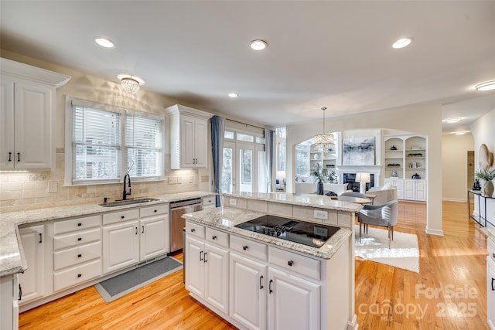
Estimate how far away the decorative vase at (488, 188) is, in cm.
481.2
